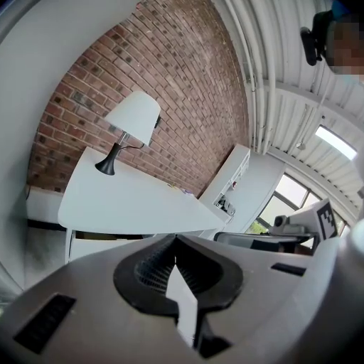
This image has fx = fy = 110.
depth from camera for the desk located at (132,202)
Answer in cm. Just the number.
37.4
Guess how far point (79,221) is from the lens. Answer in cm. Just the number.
16.0
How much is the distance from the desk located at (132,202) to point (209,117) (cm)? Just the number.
120.9
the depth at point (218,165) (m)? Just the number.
1.932
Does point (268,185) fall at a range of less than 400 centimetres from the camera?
yes
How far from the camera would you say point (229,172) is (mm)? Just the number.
1808
